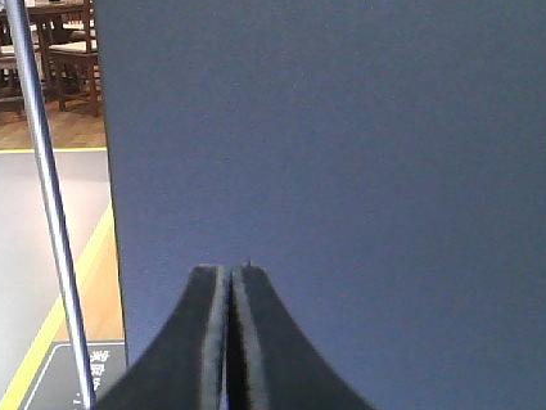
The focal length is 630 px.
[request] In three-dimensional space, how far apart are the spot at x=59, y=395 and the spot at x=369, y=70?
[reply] Somewhere around 1397 mm.
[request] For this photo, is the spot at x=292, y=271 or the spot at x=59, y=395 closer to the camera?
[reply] The spot at x=292, y=271, I think.
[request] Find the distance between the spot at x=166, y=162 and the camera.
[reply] 510 mm, roughly.
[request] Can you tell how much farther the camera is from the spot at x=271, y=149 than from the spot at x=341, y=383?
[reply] The spot at x=271, y=149 sits 426 mm further back.
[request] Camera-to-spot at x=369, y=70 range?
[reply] It's about 485 mm away.
